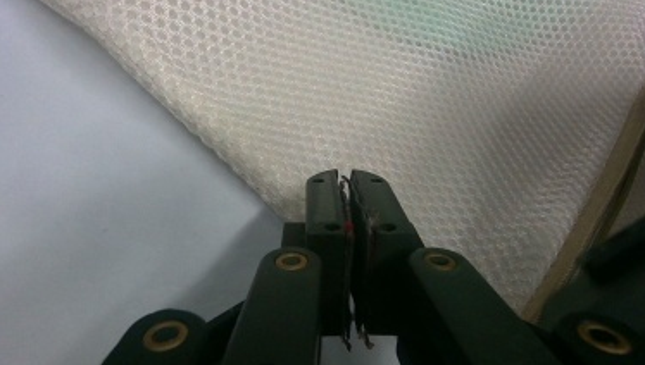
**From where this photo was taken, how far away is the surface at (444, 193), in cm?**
Depth: 13.1 centimeters.

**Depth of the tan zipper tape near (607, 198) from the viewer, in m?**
Its depth is about 0.145 meters.

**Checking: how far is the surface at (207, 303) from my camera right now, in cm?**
Somewhere near 9.9 centimeters.

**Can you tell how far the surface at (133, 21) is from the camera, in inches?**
That's 4.7 inches.

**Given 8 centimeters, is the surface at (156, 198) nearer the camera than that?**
No

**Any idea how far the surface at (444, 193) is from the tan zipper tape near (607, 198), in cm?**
Looks like 6.8 centimeters.

